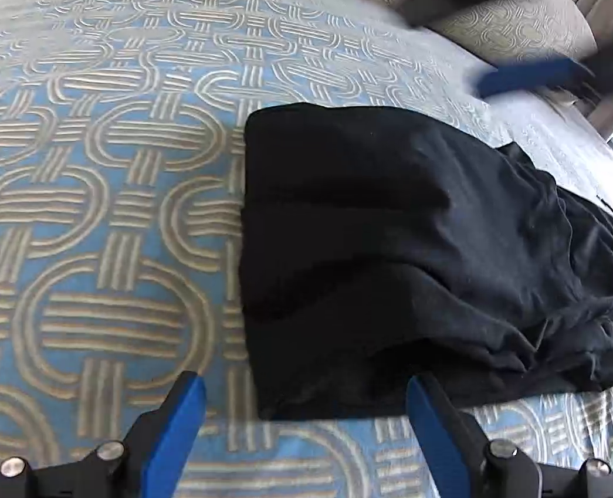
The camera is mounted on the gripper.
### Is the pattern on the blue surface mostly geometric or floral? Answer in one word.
Geometric

### Measure how much further back pixel x=520, y=46 is relative to pixel x=21, y=454.
22.1 inches

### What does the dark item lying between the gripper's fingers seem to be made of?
Soft fabric

### What is the distance between the camera and the black pants near x=414, y=263?
5.0 inches

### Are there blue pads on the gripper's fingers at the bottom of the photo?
Yes, both of the gripper's fingers have blue pads.

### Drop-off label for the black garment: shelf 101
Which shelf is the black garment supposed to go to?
Shelf 101

